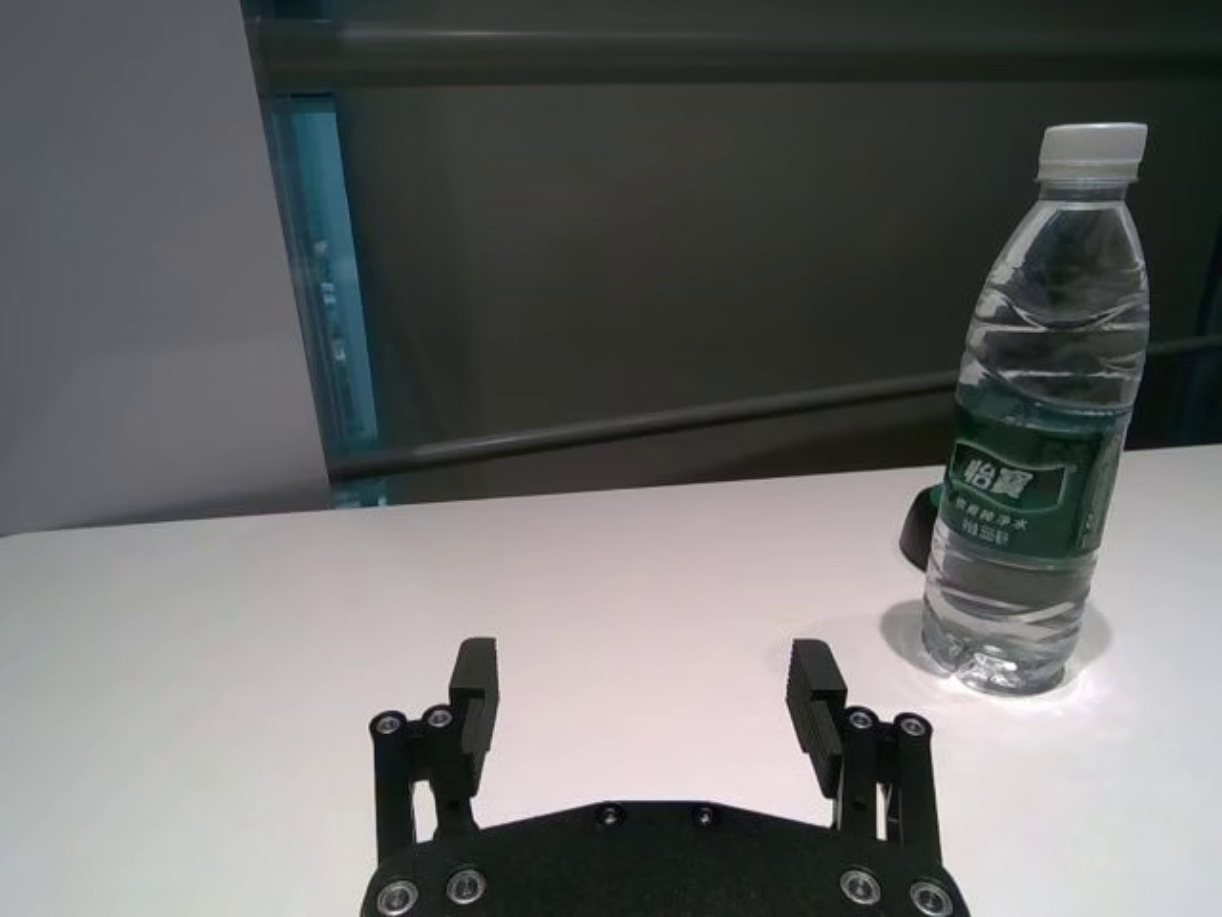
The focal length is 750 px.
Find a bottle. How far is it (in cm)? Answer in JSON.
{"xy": [1041, 411], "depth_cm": 28.0}
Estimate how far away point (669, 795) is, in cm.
27.9
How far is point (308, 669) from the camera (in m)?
0.359
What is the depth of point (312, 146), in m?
0.825
